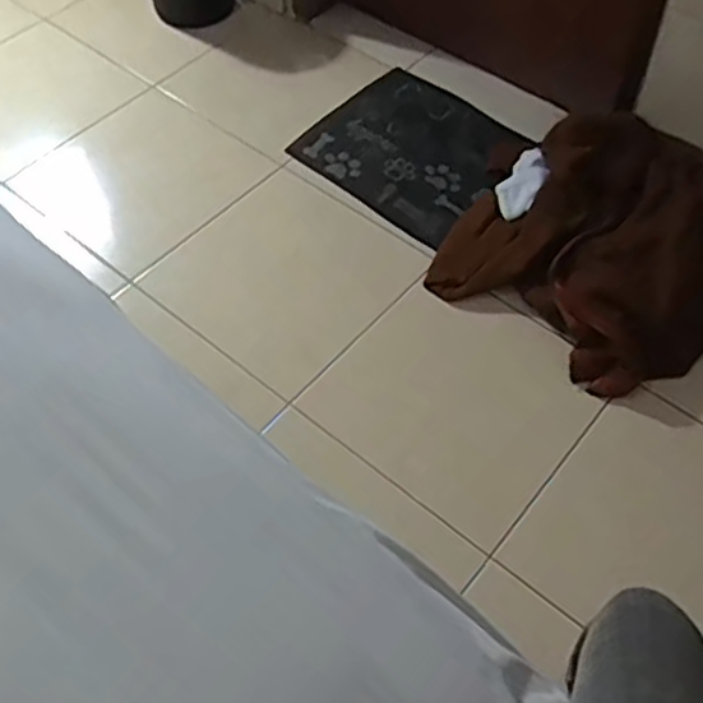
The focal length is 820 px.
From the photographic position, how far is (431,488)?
1245mm

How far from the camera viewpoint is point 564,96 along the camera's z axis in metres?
1.705

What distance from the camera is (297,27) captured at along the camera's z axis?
182.9 cm

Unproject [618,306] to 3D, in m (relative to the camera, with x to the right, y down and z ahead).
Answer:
(0.425, -0.072, 1.296)

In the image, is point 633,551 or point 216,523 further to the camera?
point 633,551

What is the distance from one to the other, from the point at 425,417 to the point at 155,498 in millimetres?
701

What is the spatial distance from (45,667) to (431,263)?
1025 millimetres

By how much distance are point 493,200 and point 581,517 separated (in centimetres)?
55.2

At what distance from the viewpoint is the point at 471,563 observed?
1213 millimetres

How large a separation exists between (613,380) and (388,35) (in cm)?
99.4

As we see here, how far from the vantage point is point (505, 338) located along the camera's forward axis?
1.355 metres

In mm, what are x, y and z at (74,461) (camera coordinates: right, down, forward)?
(-220, 86, 671)

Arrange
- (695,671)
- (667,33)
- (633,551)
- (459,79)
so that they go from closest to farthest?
(695,671) → (633,551) → (667,33) → (459,79)

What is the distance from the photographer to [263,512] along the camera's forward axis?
2.150 ft

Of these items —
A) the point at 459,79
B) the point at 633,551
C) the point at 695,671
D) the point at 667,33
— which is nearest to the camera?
the point at 695,671

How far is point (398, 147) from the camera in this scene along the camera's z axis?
1599 mm

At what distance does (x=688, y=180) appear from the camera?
1349mm

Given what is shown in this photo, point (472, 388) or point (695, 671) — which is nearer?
point (695, 671)

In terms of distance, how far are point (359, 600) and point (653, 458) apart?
0.788 m

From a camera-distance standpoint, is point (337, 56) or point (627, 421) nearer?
point (627, 421)

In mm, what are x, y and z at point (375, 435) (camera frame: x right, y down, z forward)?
(38, 129, 1280)

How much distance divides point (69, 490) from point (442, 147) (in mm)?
1109

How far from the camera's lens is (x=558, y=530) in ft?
4.032
